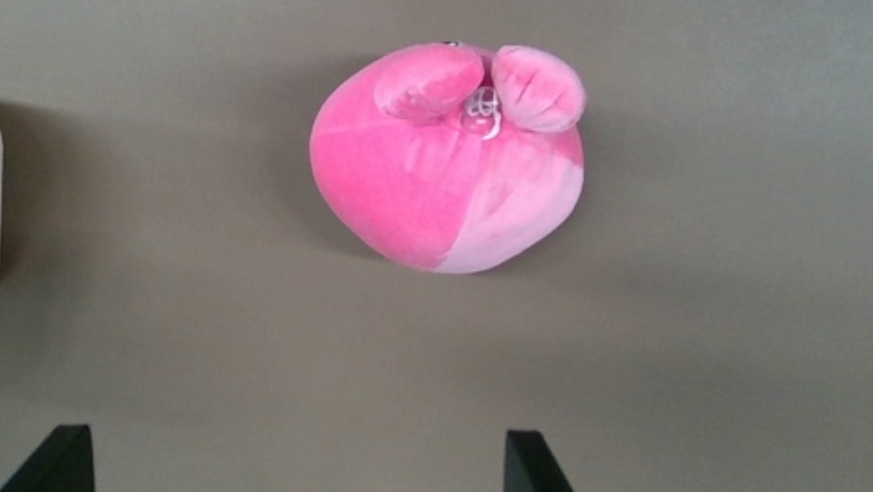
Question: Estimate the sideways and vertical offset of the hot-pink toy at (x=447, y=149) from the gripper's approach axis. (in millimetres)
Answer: The gripper should go 67 mm right and 56 mm up.

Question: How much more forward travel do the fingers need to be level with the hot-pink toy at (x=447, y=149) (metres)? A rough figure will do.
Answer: 0.25 m forward.

